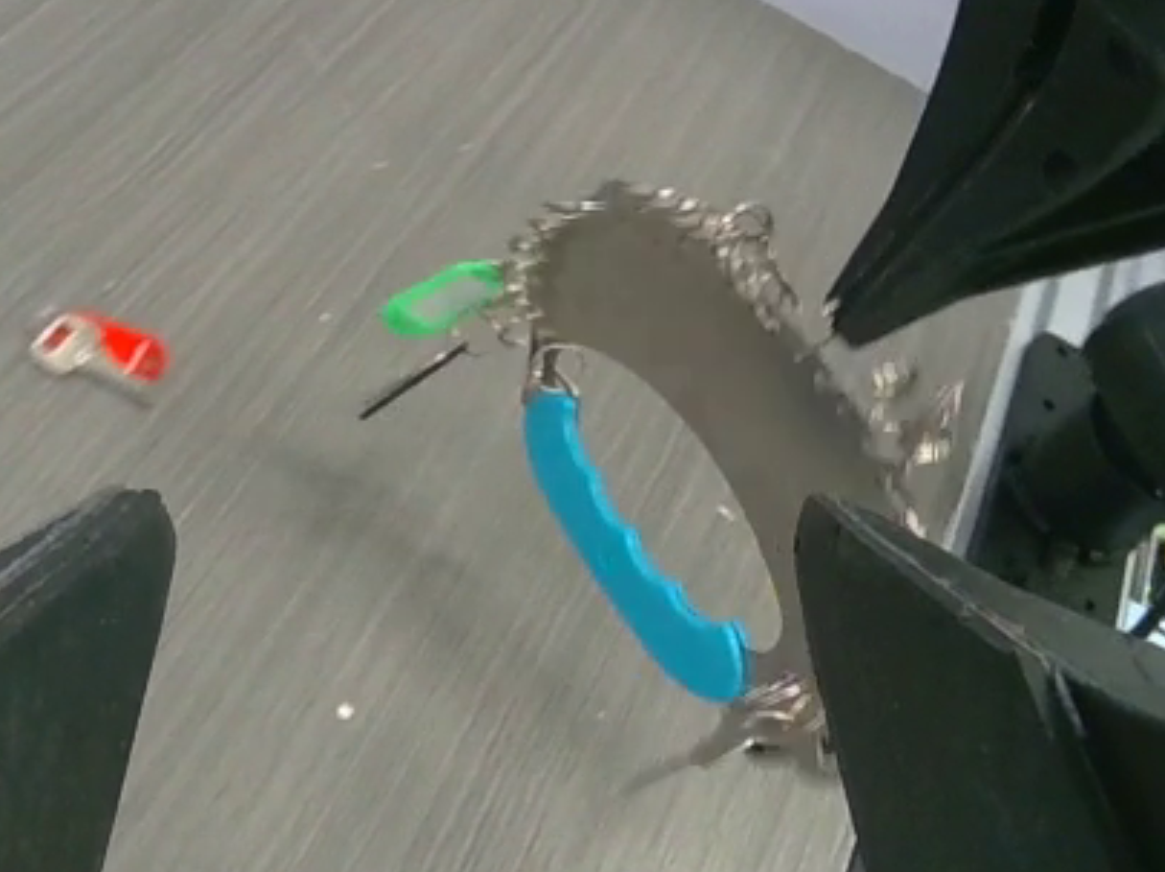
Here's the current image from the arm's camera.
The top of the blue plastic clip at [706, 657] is 0.120 m above the table.
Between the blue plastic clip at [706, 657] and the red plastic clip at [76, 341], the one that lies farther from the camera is the red plastic clip.
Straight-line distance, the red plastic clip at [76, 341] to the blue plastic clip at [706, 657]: 0.278 m.
